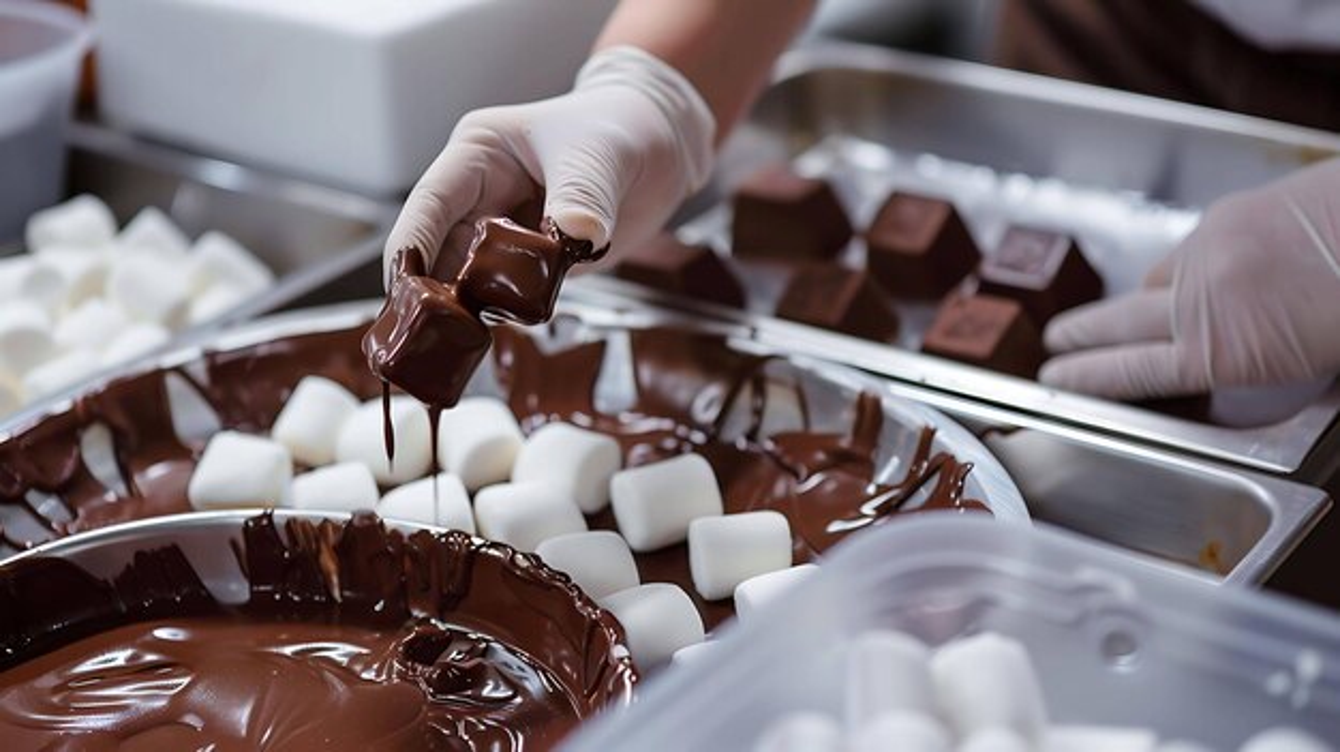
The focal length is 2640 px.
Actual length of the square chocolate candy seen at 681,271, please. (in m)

0.06 m

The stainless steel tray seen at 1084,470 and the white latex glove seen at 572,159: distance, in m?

0.24 m

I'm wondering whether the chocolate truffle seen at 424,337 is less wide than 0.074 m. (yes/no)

Yes

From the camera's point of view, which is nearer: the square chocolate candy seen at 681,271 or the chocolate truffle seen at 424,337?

The chocolate truffle

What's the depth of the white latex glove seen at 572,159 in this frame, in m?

1.06 m

